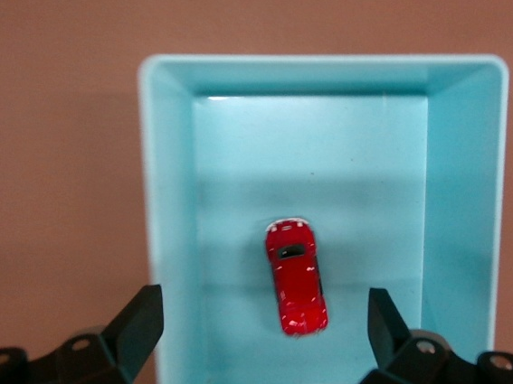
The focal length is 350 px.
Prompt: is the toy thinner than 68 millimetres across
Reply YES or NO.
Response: YES.

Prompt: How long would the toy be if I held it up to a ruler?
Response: 101 millimetres.

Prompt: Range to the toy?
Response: 294 millimetres.

